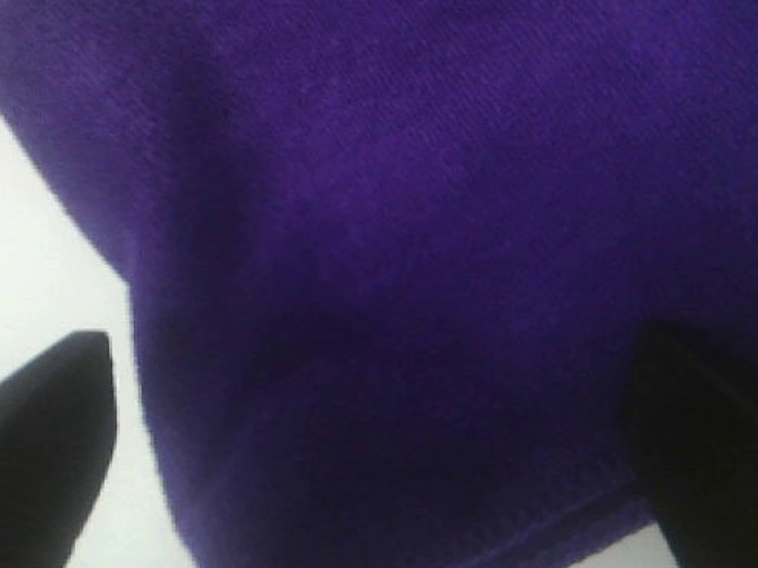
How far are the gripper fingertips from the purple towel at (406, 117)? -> 4.3 cm
